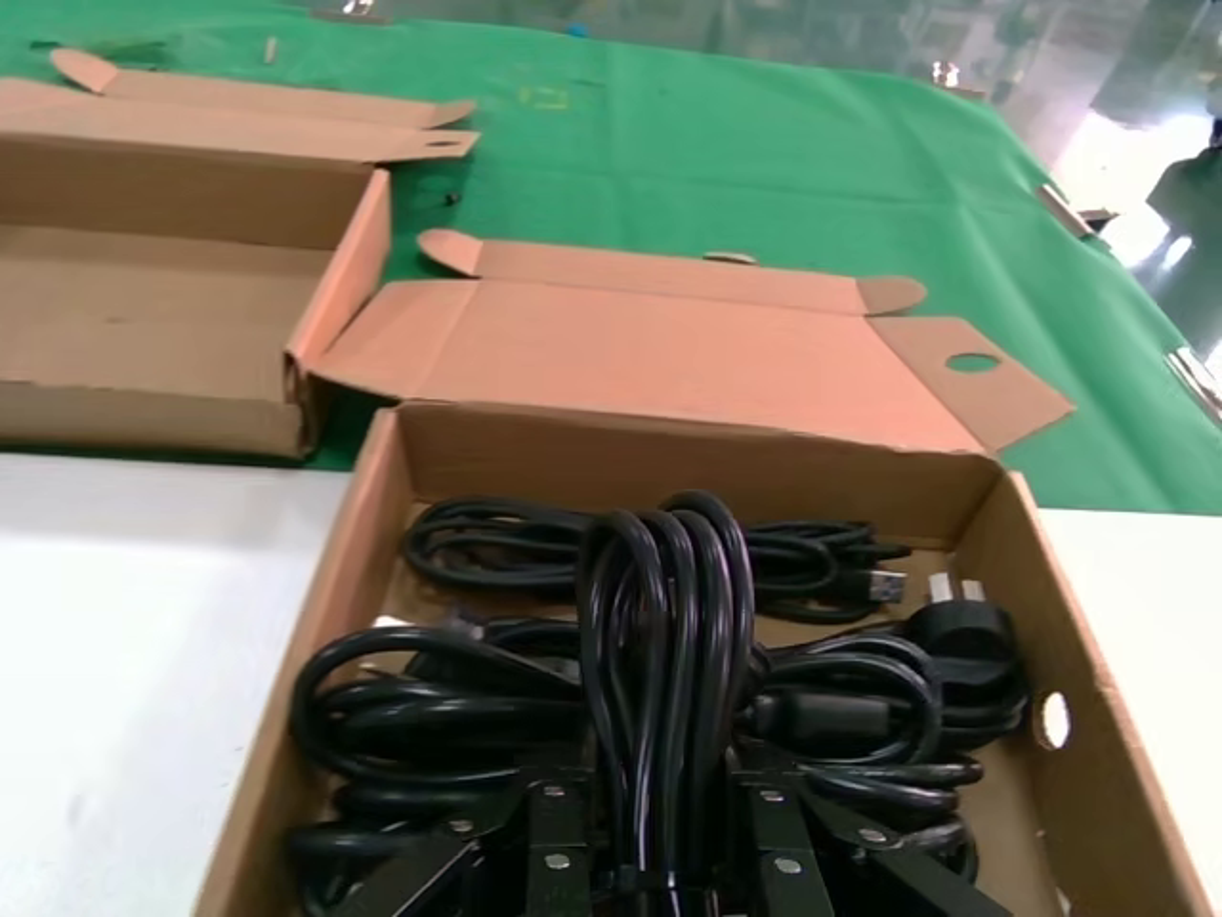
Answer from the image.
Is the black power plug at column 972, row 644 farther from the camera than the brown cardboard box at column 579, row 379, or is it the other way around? brown cardboard box
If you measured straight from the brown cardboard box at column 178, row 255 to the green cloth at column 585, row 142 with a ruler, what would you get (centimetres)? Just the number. 30.9
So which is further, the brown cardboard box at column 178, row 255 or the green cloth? green cloth
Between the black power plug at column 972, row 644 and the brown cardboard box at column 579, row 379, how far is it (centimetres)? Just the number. 18.4
